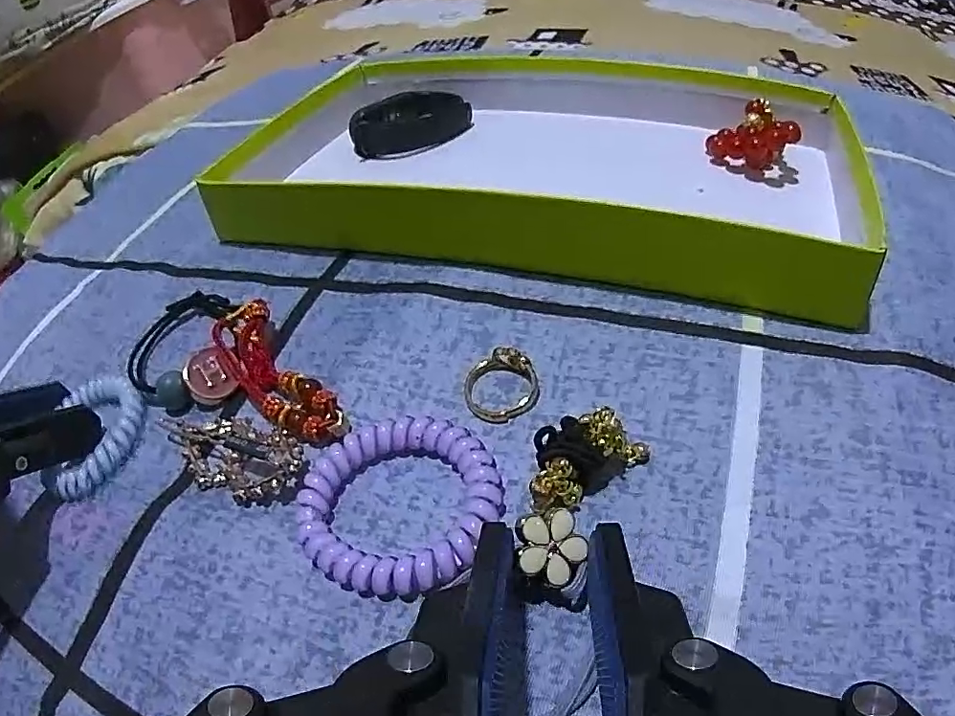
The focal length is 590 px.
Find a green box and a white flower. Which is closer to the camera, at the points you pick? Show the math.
Green box: at (541, 108), depth ≈ 30.0 cm
White flower: at (551, 548), depth ≈ 12.6 cm
Compare the depths: 12.6 < 30.0
Answer: white flower
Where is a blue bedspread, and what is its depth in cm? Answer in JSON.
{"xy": [940, 505], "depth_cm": 13.2}
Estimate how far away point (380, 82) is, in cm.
31.4
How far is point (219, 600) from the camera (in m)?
0.127
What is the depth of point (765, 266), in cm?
17.2
